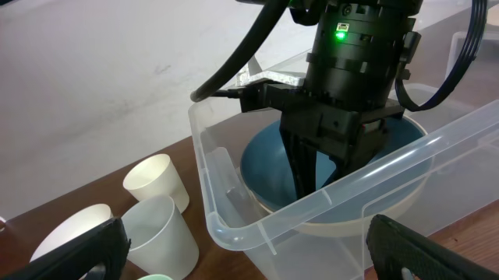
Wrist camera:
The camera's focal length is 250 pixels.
Horizontally speaking, is the paler bowl seen at (342, 228) right of the tool tip? Yep.
how far do I still have to push forward to be even with the paler bowl seen at (342, 228)
I need it in inches. 3.1 inches.
